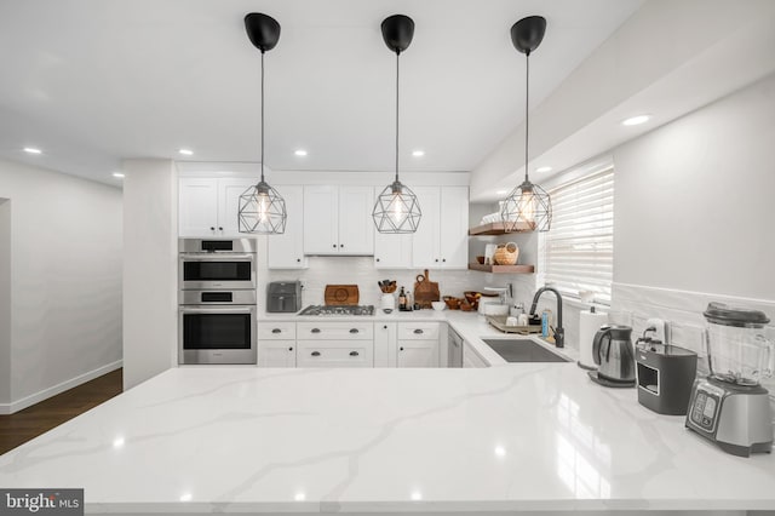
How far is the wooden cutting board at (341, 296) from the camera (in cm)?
389.3
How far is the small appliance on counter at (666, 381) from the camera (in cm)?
118.7
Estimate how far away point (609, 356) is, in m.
1.438
